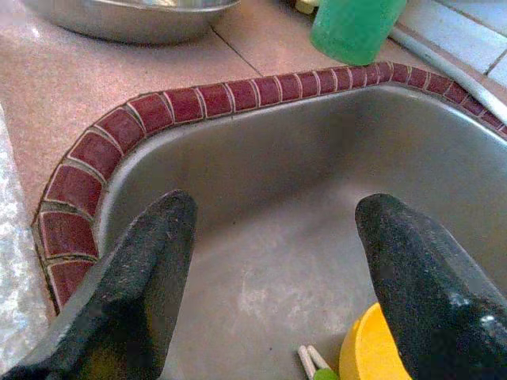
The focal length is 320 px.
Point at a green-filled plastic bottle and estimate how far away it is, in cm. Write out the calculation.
Location: (351, 29)
Edges: (311, 32), (389, 32)
Size in the image = 389 - 311 = 78 px
Actual size ≈ 6.0 cm
Depth = focal length · actual size / size in the image = 320 · 6.0 / 78 = 24.6 cm
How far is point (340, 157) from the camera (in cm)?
32.3
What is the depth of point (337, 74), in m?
0.243
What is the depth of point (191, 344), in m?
0.236
